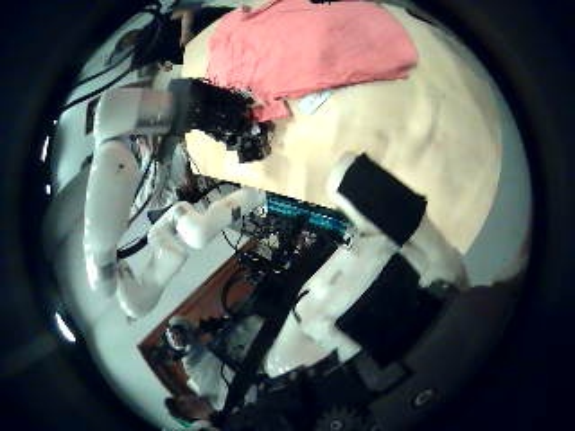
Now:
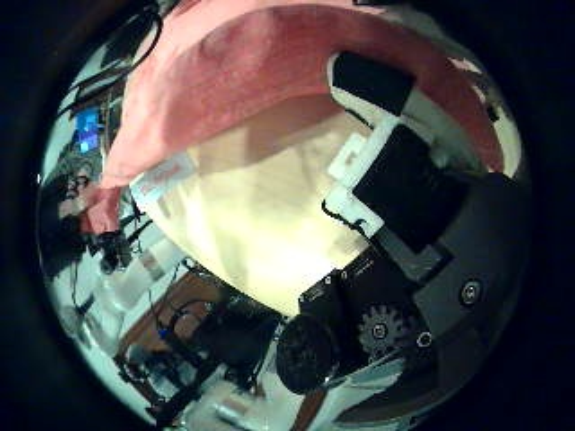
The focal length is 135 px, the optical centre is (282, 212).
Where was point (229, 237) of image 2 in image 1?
[322, 145]
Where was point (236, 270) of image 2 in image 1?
[322, 176]
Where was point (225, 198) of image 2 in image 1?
[324, 120]
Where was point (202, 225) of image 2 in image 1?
[300, 146]
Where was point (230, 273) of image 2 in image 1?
[315, 184]
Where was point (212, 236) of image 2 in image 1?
[308, 151]
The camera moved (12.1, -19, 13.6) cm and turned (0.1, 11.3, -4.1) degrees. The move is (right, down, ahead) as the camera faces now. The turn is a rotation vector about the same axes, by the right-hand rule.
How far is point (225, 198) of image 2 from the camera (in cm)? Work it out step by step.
Same point in image 1: (324, 120)
Lens distortion: too large to triangulate
Estimated depth ≈ 14.5 cm
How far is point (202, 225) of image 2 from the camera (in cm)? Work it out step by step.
Same point in image 1: (300, 146)
Lens distortion: too large to triangulate
Estimated depth ≈ 19.6 cm
